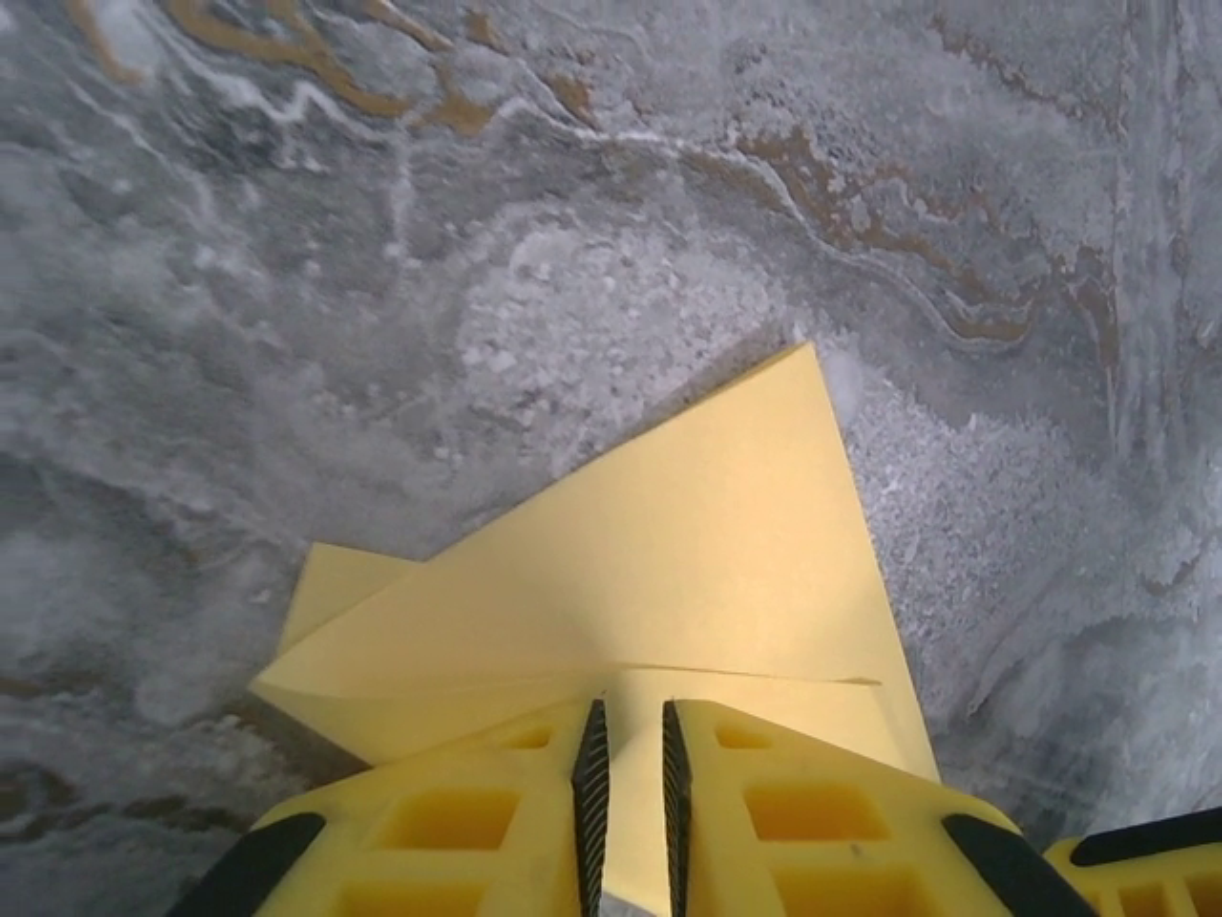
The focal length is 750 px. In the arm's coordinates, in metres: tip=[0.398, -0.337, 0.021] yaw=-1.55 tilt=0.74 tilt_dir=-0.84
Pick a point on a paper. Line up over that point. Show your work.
Paper: pixel (697, 564)
Where the gripper would land: (607, 729)
Gap right in the picture ≈ 0.014 m
Gap up in the picture ≈ 0.021 m
Picture right, in the arm's axes = (cos(yaw), sin(yaw)) = (cos(-1.55), sin(-1.55)) = (0.021, -1.000)
Picture up, in the arm's axes = (-sin(yaw), cos(yaw)) = (1.000, 0.021)
Move = gap right * picture right + gap up * picture up = 0.014 * (0.021, -1.000) + 0.021 * (1.000, 0.021) = (0.021, -0.014) m
Target = tip + move = (0.398, -0.337) + (0.021, -0.014) = (0.419, -0.351) m
Distance to move = sqrt(0.021^2 + (-0.014)^2) = 0.025 m
Lined up already (within 0.02 m)? 0.025 >= 0.02, so no
